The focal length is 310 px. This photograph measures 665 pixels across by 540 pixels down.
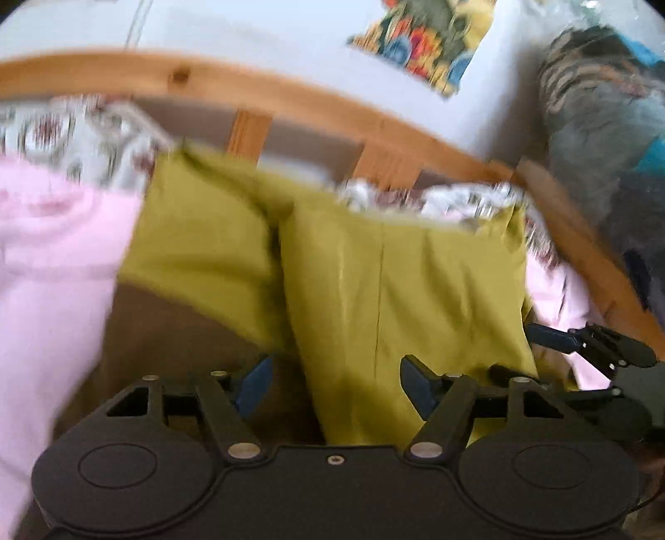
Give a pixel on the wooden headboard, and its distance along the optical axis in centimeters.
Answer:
[291,96], 33.7 centimeters

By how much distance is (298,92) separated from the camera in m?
0.34

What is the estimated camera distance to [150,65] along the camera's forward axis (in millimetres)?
242

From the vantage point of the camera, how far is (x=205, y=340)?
177 mm

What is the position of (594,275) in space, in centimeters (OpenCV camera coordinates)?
(46.1, -1.9, 41.2)

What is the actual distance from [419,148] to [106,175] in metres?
0.43

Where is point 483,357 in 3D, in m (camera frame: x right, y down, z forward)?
(0.116, 0.056, 0.221)

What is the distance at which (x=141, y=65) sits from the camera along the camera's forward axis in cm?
23.6

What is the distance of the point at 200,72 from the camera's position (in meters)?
0.28

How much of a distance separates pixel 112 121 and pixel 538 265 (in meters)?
0.57

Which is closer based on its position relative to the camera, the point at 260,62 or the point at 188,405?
the point at 188,405

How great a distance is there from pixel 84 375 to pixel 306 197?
18.8 centimetres

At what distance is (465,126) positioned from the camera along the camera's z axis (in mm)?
525

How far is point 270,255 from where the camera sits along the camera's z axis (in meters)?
0.22

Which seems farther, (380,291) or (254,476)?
(380,291)

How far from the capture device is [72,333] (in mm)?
149

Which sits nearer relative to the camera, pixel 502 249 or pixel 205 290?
pixel 205 290

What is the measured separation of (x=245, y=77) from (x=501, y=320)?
0.38m
